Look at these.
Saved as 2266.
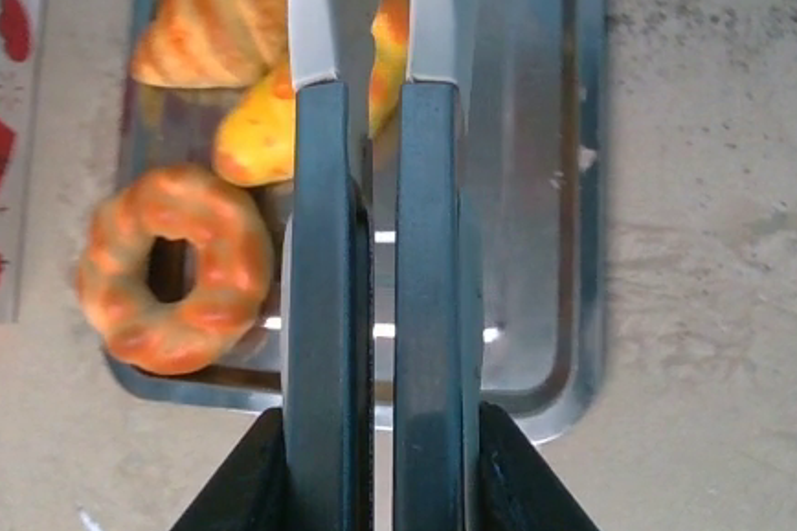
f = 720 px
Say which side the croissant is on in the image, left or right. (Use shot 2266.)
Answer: left
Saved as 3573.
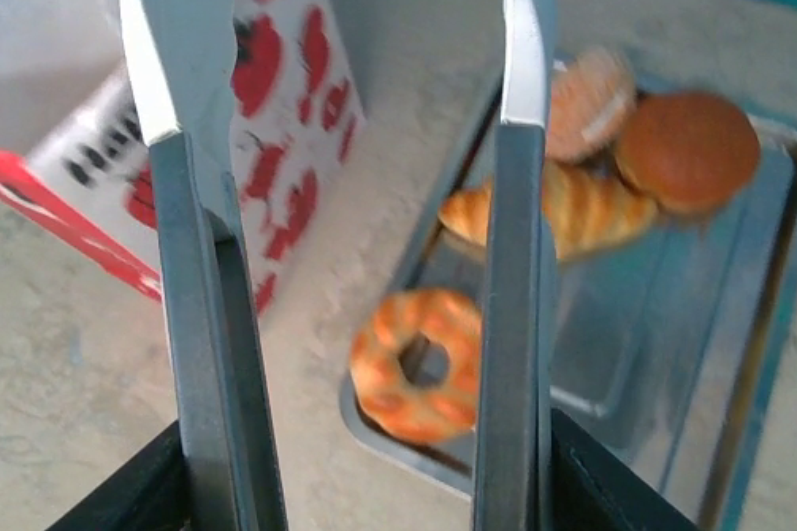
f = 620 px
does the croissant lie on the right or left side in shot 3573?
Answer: right
